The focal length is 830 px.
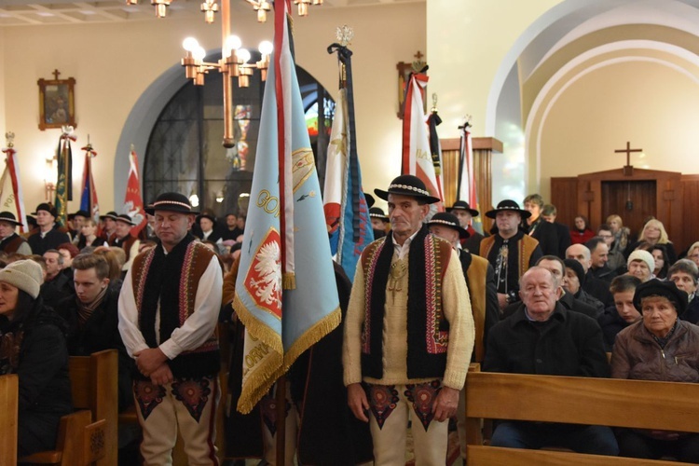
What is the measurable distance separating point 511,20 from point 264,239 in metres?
6.51

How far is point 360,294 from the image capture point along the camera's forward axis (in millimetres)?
3721

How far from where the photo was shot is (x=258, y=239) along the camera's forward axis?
11.9ft

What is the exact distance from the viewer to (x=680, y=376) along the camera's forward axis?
12.3 ft

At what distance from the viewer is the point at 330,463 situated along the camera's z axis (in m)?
3.76

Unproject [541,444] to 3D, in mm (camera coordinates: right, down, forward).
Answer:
(876, 966, 3787)

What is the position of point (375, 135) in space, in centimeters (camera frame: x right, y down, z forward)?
(39, -150, 1275)

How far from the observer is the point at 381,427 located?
362 cm

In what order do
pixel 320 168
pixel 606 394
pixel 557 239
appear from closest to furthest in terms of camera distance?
pixel 606 394 < pixel 557 239 < pixel 320 168

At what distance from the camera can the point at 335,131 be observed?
525 centimetres

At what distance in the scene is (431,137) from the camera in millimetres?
7531

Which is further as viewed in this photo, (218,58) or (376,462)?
(218,58)

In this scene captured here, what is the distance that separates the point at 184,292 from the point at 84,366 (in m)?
0.60

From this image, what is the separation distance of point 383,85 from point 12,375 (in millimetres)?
9838

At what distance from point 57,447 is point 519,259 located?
3215 mm

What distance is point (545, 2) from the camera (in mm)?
9172

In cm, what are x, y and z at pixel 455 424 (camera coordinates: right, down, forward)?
(56, 102, 441)

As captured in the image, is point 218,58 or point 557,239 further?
point 218,58

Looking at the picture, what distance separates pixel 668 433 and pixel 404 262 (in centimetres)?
140

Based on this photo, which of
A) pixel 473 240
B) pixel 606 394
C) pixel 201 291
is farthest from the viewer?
pixel 473 240

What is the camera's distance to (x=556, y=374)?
151 inches

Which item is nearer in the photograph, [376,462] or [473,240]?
[376,462]

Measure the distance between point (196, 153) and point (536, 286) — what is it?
11.3 meters
